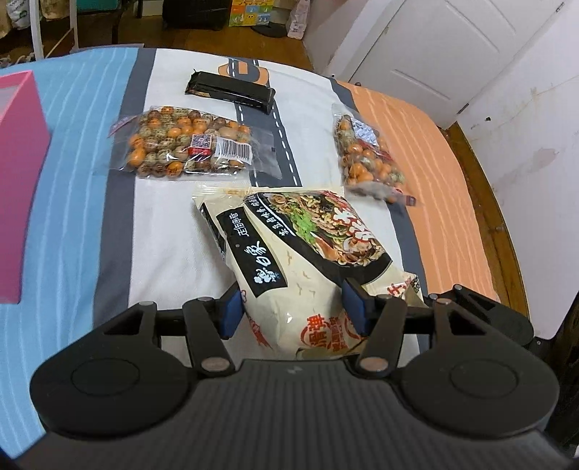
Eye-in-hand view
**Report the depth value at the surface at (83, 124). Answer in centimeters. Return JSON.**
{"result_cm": 25}

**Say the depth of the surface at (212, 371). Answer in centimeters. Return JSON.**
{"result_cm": 6}

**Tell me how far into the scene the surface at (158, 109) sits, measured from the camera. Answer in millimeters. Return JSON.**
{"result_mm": 273}

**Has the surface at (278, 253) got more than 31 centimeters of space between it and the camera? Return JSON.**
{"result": false}

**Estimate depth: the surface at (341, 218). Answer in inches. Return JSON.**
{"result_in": 8}

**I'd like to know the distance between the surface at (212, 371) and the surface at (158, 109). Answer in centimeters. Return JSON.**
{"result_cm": 31}

